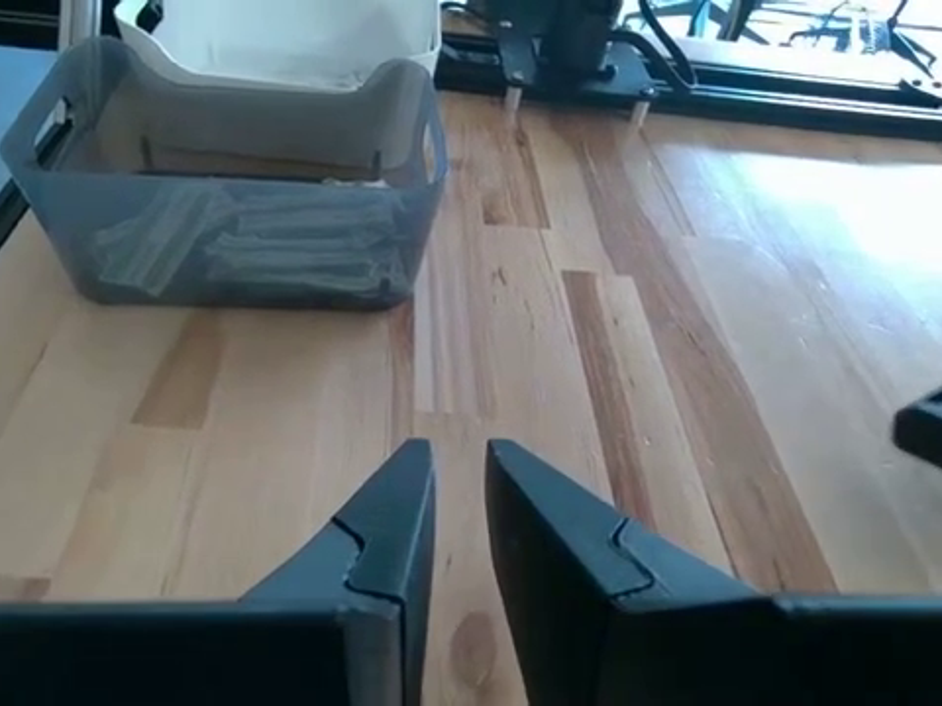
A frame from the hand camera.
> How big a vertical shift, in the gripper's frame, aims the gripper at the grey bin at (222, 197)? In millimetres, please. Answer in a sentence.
The end-effector-frame vertical offset from the gripper line to the grey bin comes out to 23 millimetres up.
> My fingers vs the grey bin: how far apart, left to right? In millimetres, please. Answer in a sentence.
Measured left/right from the fingertips, the grey bin sits 93 millimetres to the left.
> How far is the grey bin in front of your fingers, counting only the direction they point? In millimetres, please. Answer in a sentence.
Along the gripper's pointing direction, the grey bin lies ahead of the fingertips by 193 millimetres.
